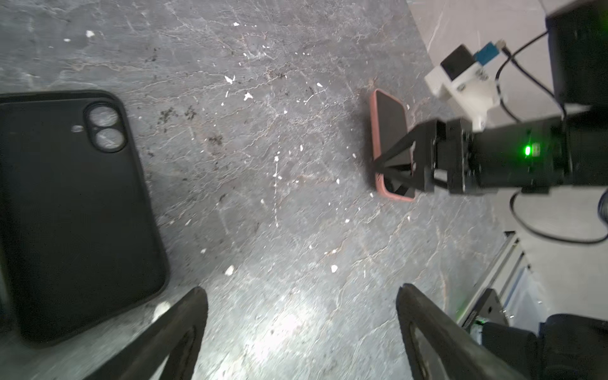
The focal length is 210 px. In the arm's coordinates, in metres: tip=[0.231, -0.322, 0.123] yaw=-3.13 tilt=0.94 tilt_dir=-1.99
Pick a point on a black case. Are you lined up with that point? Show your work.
Black case: pixel (75, 214)
Spot straight below the gripper: (238, 285)
Offset right in the image ≈ -0.114 m
Offset up in the image ≈ 0.047 m
Image right, in the arm's axes = (cos(yaw), sin(yaw)) = (cos(-3.13), sin(-3.13)) = (-1.000, -0.012)
Image up, in the arm's axes = (-sin(yaw), cos(yaw)) = (0.012, -1.000)
Move = offset right * image right + offset up * image up = -0.114 * (-1.000, -0.012) + 0.047 * (0.012, -1.000) = (0.115, -0.046) m
Goal = tip + move = (0.231, -0.322) + (0.115, -0.046) = (0.346, -0.368) m
Length of the move = sqrt(0.115^2 + (-0.046)^2) = 0.124 m
Lined up (within 0.02 m)? 0.124 >= 0.02, so no
